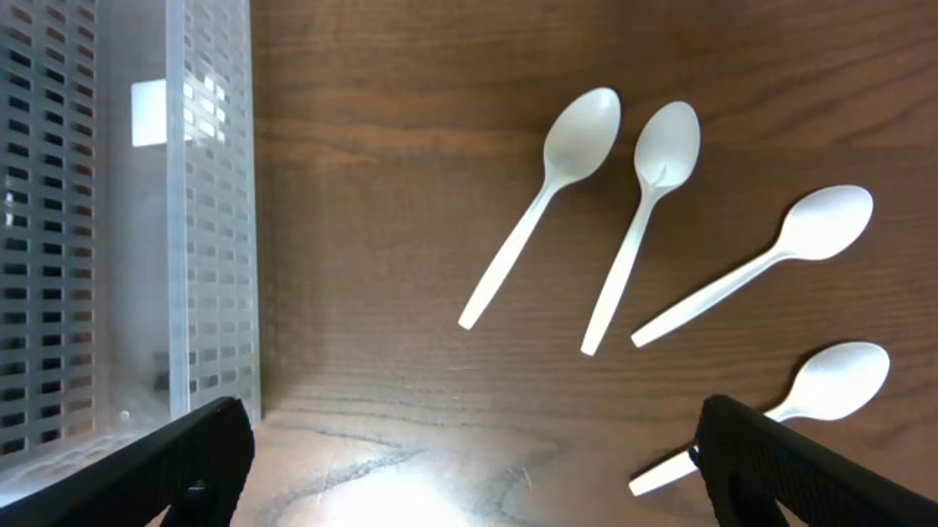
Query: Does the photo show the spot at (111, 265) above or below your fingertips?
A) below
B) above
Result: B) above
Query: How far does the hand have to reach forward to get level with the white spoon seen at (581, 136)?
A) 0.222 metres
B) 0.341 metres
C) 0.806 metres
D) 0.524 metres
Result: A) 0.222 metres
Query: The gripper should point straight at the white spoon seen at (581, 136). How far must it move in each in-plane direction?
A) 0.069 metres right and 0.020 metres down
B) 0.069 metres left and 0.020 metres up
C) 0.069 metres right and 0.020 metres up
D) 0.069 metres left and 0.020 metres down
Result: C) 0.069 metres right and 0.020 metres up
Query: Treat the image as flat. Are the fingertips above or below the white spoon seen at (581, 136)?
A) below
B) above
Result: A) below
